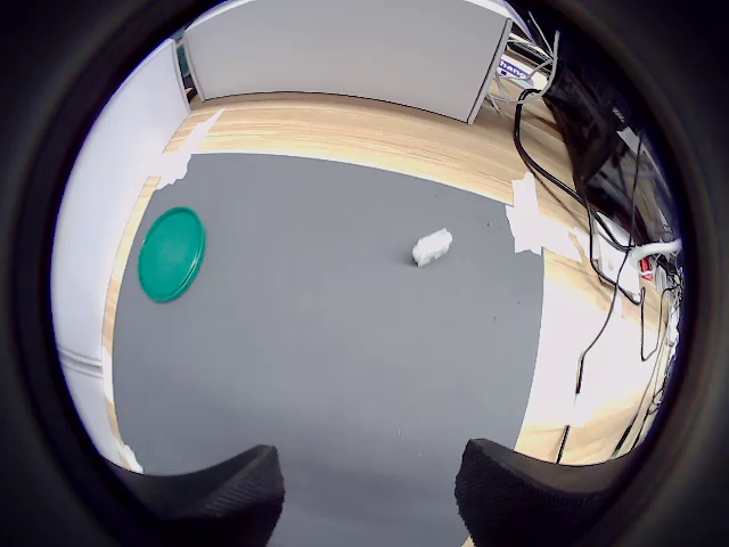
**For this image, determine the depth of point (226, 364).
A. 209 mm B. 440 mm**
A

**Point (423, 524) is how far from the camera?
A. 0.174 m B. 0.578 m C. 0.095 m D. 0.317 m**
A

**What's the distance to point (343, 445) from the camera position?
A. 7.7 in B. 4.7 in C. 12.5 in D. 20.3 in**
A

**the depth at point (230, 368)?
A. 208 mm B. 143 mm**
A

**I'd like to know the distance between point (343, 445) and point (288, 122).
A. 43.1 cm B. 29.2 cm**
B

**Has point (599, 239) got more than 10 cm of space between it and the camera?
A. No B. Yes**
B

